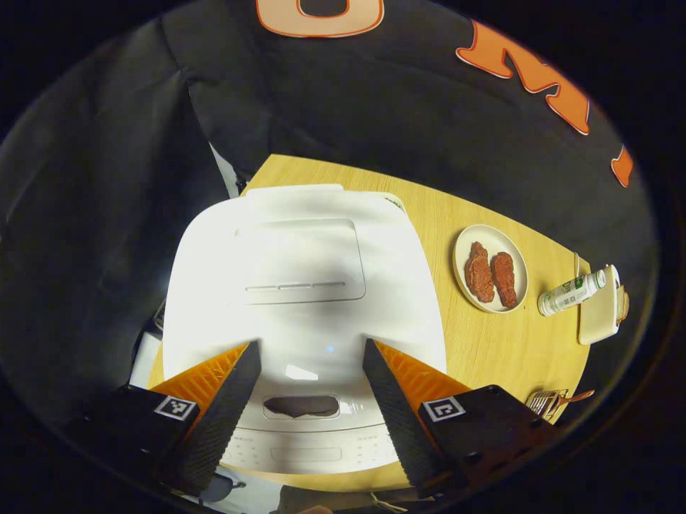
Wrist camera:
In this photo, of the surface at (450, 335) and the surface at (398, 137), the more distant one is the surface at (398, 137).
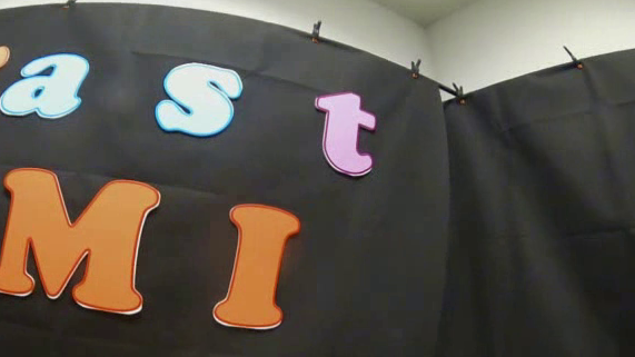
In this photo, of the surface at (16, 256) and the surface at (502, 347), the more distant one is the surface at (502, 347).
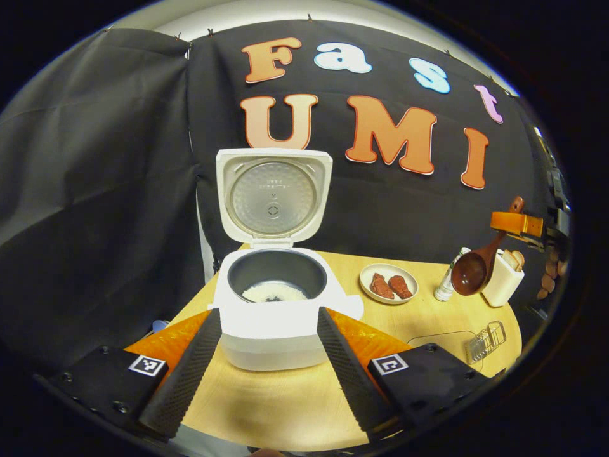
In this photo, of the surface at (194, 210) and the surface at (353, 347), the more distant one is the surface at (194, 210).
